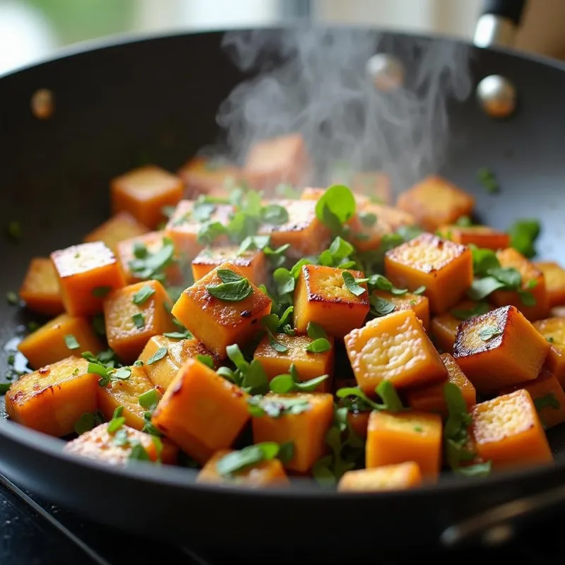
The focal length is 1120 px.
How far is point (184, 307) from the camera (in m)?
0.355
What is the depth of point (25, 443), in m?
0.288
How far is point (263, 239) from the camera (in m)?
0.395
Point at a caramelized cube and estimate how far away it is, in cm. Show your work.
Position in the image: (393, 353)
Edge pixels: (345, 346), (441, 359)
Apparent span = √((441 - 345)² + (359 - 346)²) = 97 px
Actual span ≈ 2.9 cm
Distance from the camera = focal length × actual span / apparent span = 1120 × 2.9 / 97 = 33.5 cm
